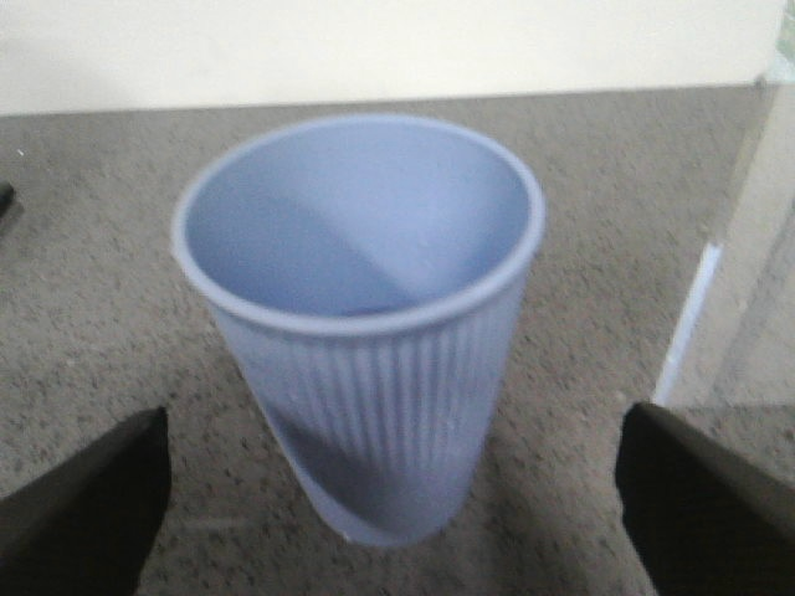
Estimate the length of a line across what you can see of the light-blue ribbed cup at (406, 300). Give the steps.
True span ≈ 7.5 cm
Edges: (250, 386), (543, 225)
Span in pixels = √((543 − 250)² + (386 − 225)²) = 334 px
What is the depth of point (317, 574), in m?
0.181
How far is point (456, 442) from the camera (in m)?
0.150
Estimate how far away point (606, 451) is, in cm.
20.9
